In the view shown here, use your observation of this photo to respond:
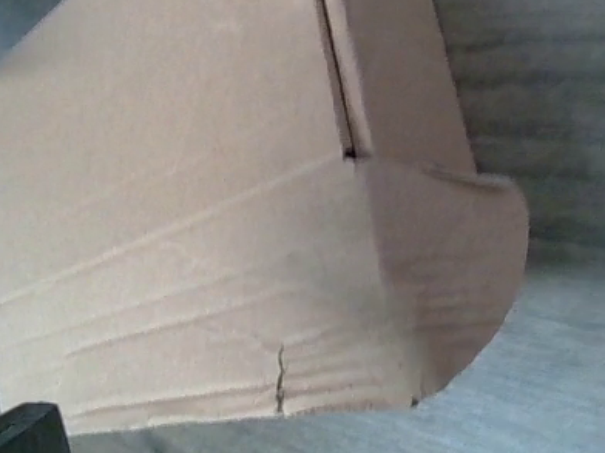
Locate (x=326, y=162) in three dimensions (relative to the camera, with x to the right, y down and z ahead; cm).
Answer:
(0.5, -1.3, 12.6)

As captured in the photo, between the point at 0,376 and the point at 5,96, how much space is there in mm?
103

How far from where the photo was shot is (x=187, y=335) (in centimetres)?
15.6

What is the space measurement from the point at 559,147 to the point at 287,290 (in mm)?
77

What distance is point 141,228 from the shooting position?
169mm

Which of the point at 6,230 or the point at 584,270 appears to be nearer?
the point at 584,270

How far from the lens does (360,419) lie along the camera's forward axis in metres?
0.188

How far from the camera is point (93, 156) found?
0.607 ft

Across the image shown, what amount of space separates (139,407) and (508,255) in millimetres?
107

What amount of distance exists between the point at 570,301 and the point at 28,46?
0.196 meters

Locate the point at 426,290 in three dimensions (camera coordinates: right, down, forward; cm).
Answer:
(2.5, 1.3, 11.8)

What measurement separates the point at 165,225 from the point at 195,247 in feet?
0.043

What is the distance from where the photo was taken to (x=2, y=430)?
0.271 ft

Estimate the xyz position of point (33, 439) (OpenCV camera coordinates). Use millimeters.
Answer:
(-39, 31, 88)

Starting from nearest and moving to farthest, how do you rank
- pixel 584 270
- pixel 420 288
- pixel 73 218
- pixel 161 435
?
pixel 420 288 < pixel 584 270 < pixel 73 218 < pixel 161 435

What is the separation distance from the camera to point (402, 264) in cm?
11.8

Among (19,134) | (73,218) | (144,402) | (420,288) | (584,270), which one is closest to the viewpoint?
(420,288)

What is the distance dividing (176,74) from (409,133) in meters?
0.065

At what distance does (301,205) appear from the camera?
0.428 ft

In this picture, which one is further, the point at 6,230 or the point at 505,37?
the point at 6,230

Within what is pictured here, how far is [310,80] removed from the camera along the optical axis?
129 millimetres

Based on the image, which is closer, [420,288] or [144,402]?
[420,288]

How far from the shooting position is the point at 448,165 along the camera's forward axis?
0.144 meters
